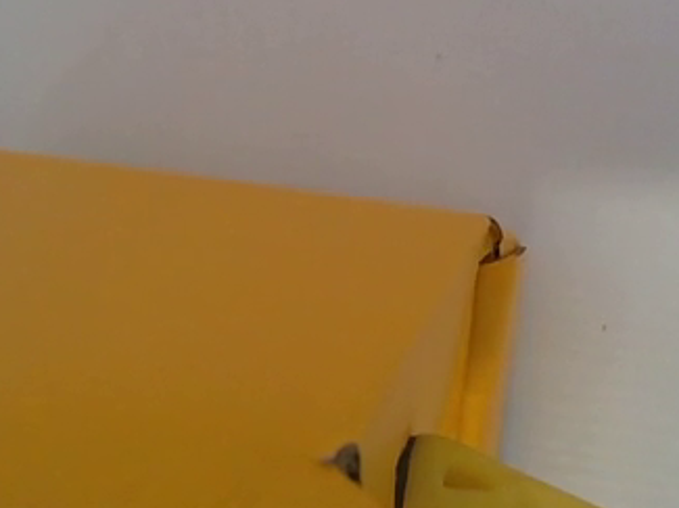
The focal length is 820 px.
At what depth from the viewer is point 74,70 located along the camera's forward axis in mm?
231

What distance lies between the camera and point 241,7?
0.217 meters

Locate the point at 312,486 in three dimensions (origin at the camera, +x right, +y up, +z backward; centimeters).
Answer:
(-0.2, -2.2, -8.1)

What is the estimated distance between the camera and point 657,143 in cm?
18.3

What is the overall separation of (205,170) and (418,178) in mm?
57

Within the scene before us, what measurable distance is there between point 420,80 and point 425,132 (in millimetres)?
13

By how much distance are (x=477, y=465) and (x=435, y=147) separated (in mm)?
124

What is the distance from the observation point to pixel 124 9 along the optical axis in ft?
0.745

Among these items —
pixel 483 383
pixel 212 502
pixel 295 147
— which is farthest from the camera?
pixel 295 147

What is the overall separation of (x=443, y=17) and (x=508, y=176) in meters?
0.044

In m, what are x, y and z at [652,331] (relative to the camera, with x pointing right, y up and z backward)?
(0.071, -0.017, -0.182)

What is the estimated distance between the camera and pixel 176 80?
0.726 feet

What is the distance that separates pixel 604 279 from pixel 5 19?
184mm

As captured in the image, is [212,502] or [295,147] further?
[295,147]

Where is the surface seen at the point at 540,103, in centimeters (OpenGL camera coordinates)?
(4.8, 3.6, -19.2)

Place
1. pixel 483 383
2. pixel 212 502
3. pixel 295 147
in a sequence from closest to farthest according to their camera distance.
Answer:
pixel 212 502 < pixel 483 383 < pixel 295 147

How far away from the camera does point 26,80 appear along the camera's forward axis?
0.773 feet

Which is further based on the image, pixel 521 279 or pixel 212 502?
pixel 521 279

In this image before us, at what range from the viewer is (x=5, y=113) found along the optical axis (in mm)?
237

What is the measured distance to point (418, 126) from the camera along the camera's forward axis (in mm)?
200

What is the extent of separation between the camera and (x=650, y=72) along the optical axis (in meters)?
0.184

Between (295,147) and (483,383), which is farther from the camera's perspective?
(295,147)

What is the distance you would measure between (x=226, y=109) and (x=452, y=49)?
6.2 centimetres
